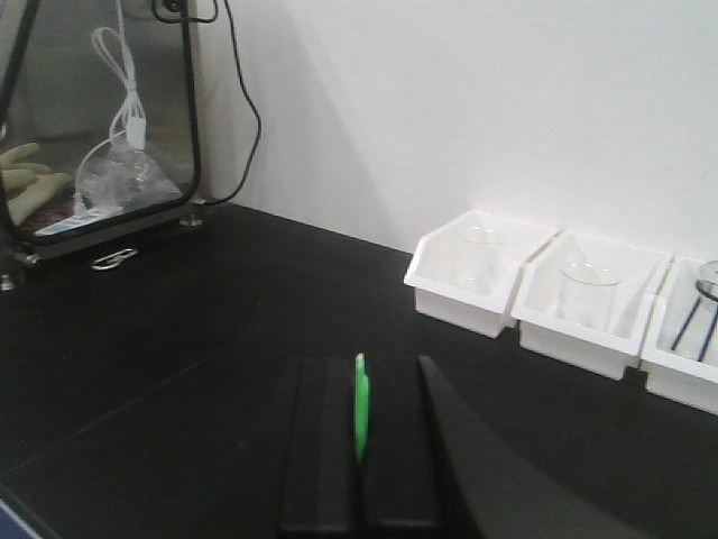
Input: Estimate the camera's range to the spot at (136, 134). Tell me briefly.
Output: 100.8 cm or so.
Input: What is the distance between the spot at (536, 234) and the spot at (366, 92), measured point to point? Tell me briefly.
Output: Approximately 40.3 cm.
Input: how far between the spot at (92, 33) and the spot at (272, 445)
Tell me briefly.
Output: Somewhere around 103.0 cm.
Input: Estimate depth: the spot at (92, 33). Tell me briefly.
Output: It's roughly 93.3 cm from the lens.
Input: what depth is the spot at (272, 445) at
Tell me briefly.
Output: I'd estimate 8.4 cm.
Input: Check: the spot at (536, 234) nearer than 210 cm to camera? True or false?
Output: true
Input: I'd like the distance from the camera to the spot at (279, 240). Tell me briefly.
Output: Depth: 109.9 cm.
